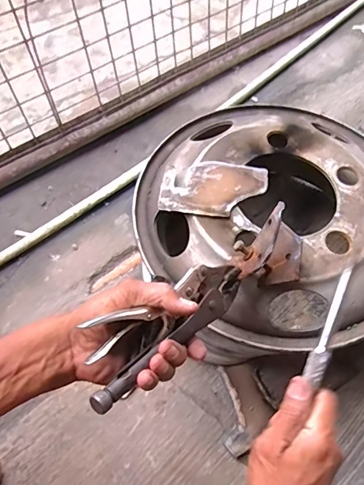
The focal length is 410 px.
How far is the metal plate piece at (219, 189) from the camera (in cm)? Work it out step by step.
Opposite edges: (163, 179), (265, 191)
Actual span ~ 14.5 cm
Apparent span = sqrt((265 - 163)**2 + (191 - 179)**2) = 103 px
Depth = focal length * actual span / apparent span = 410 * 14.5 / 103 = 57.7 cm
